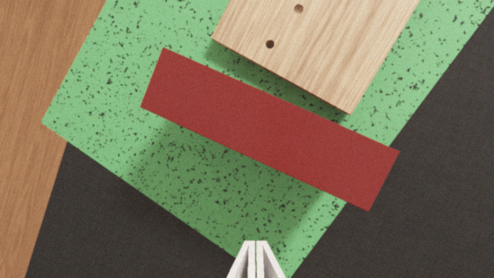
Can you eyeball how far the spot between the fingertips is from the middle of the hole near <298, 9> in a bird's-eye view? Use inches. 6.6
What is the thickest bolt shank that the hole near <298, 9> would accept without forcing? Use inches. 0.4
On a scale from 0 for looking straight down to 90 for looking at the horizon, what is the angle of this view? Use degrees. 9
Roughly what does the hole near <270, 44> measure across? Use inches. 0.4
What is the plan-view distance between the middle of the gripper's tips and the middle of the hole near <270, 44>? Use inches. 5.1
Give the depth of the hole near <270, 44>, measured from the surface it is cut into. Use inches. 0.7
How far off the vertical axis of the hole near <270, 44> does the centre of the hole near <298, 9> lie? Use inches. 2.0
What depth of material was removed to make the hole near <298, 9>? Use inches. 0.3
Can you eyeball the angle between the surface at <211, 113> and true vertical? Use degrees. 90
